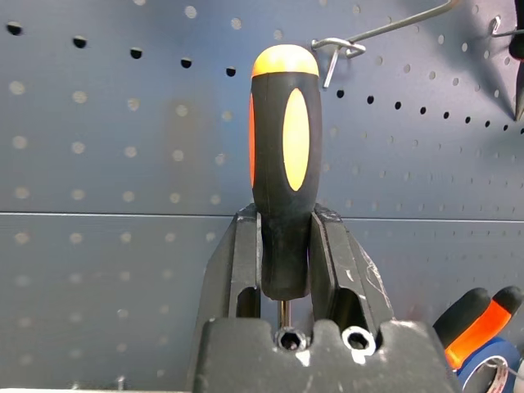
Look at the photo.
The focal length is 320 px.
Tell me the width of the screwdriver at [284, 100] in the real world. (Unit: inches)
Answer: 0.9 inches.
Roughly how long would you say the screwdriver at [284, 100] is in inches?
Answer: 3.5 inches.
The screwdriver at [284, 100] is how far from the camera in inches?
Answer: 3.9 inches.
